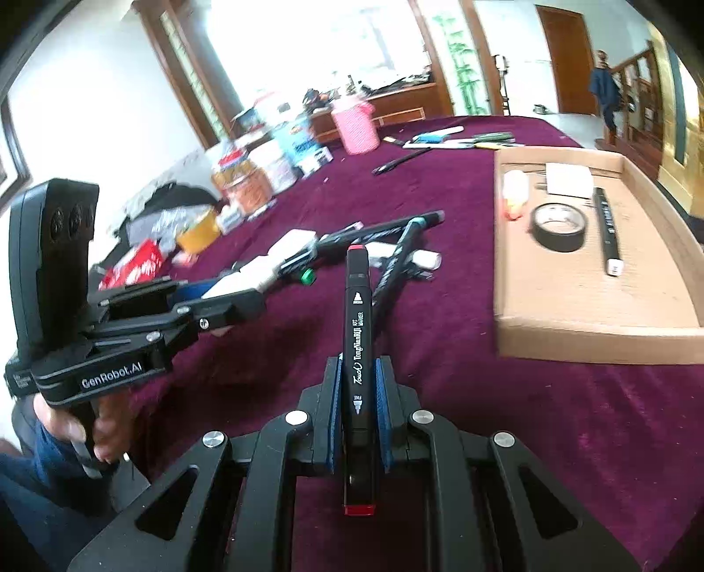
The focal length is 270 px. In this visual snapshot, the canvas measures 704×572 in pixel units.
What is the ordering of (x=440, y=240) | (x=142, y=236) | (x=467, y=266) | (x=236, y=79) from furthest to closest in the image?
1. (x=236, y=79)
2. (x=142, y=236)
3. (x=440, y=240)
4. (x=467, y=266)

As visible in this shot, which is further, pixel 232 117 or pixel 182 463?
pixel 232 117

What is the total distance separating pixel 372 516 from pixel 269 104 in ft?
2.268

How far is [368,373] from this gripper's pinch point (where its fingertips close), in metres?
0.019

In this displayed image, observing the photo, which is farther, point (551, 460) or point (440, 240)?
point (440, 240)

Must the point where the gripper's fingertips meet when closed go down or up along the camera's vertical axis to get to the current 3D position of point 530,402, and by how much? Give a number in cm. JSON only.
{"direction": "down", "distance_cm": 2.4}

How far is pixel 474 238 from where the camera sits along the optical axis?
0.788 feet

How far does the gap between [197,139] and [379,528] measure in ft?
6.604

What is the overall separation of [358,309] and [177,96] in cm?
196.0

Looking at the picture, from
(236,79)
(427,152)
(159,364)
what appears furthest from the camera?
(236,79)

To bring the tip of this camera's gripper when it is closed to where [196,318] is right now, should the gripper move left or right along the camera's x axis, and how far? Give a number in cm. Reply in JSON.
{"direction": "left", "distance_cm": 8.1}

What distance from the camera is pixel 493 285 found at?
0.635 feet

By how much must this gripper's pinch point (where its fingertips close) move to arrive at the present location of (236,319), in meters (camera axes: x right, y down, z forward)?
(-0.066, -0.024, 0.010)

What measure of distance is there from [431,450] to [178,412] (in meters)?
0.251

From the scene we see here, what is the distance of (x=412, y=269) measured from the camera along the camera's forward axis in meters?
0.224

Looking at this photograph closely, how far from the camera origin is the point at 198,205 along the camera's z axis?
1282 mm

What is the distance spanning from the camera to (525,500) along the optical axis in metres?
0.041

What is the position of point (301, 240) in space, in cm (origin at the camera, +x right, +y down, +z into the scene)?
(-5.9, -6.5, 29.8)

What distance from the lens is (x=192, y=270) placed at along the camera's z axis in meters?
0.428

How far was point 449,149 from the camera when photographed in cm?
43.0

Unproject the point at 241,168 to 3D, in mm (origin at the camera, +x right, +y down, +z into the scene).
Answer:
(-213, -245, 442)

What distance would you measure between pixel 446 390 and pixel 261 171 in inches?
20.47

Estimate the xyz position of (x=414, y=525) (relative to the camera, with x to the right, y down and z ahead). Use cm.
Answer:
(3.2, 11.8, 10.0)

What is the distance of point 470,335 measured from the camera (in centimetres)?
17.3

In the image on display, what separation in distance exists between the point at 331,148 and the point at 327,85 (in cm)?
88.1

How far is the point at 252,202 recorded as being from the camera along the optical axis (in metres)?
0.480

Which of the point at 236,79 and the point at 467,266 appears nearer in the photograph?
the point at 467,266
